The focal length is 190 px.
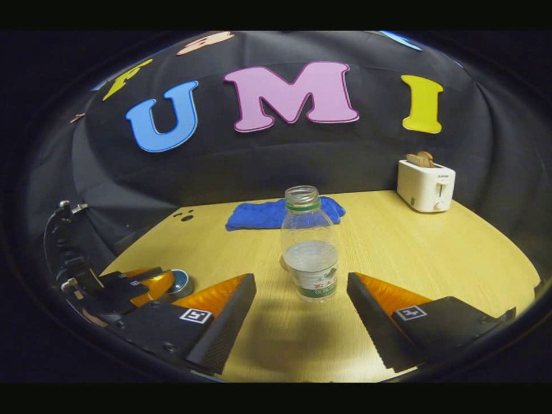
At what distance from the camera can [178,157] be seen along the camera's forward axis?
2.202 feet

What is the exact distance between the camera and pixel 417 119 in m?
0.469

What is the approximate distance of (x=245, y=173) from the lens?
0.700 meters

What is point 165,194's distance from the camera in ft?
2.585

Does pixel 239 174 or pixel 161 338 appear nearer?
pixel 161 338

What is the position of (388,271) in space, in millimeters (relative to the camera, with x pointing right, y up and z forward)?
(215, -135, 295)

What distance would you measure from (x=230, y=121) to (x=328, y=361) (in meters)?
0.734

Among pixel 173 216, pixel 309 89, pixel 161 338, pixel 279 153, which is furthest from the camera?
pixel 173 216

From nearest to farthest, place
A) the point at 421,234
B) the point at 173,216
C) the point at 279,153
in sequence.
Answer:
the point at 421,234 < the point at 279,153 < the point at 173,216

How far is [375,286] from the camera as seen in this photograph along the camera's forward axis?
0.107 m

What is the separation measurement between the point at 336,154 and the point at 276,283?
1.686 feet

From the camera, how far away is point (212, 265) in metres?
0.429

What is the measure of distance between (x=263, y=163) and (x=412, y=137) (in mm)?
568

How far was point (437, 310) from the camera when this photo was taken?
0.055 m

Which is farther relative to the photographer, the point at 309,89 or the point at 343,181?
the point at 343,181

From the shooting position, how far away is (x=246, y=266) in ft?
1.324

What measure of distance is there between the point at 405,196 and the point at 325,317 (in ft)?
1.812

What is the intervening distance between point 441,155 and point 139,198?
1.377 m

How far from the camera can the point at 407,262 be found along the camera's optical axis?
300 millimetres

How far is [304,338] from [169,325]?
227mm

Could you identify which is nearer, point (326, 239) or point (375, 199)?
point (326, 239)

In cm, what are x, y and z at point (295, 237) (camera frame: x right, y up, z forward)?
(2.1, -3.7, 19.9)

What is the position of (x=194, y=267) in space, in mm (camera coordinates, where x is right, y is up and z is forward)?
(-215, -170, 432)
